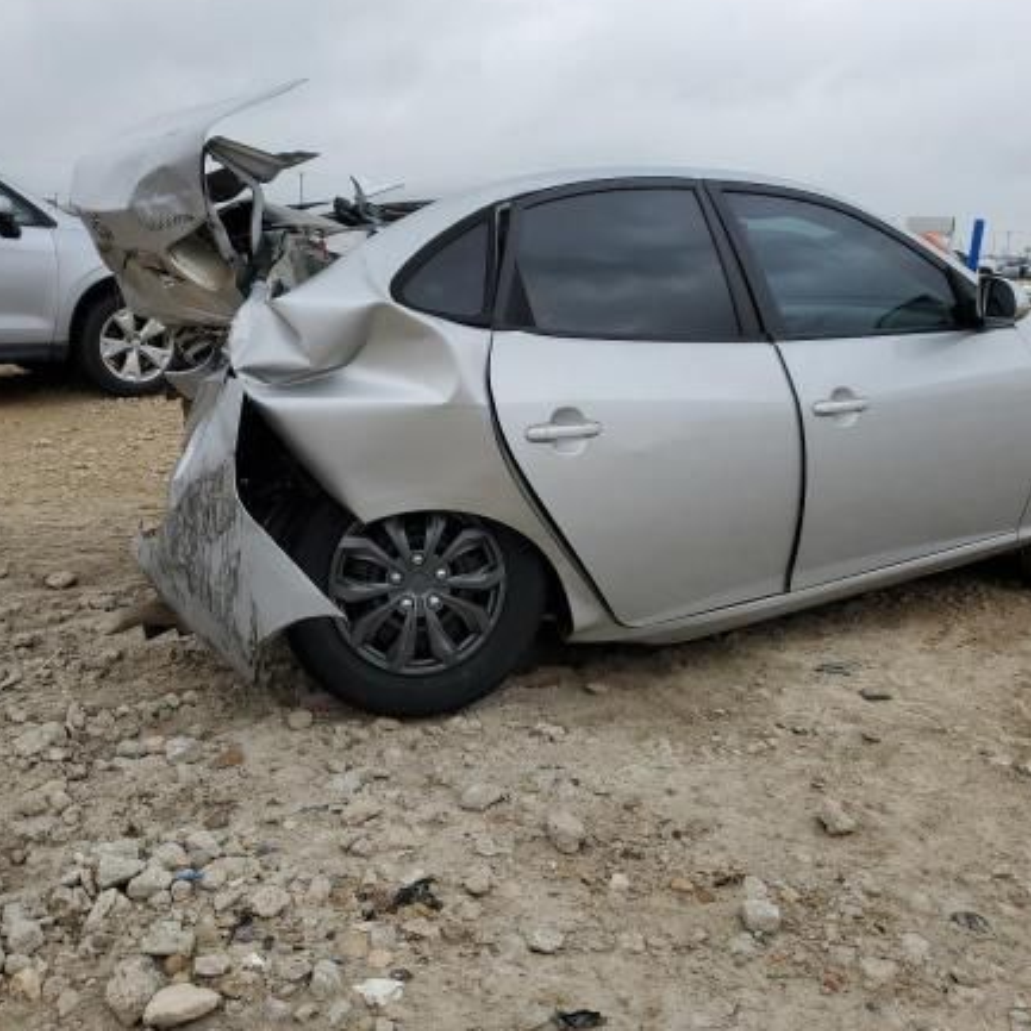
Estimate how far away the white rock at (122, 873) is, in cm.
258.7
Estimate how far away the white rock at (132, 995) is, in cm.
224.2
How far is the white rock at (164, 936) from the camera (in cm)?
237.1
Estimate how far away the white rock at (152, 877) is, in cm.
253.7
